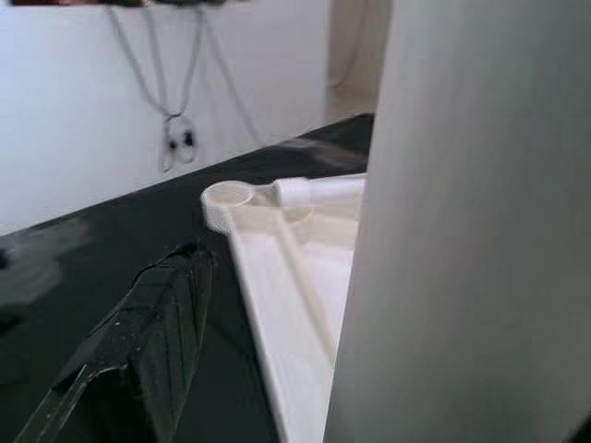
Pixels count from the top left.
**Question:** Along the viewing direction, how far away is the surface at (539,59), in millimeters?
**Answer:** ~75 mm

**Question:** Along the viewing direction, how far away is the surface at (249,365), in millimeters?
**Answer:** ~271 mm

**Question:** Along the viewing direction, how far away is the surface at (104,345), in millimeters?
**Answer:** ~63 mm

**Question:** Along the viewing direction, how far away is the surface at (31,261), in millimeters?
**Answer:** ~356 mm

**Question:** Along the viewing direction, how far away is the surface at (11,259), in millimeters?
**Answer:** ~357 mm

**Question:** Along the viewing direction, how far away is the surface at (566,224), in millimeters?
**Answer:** ~75 mm

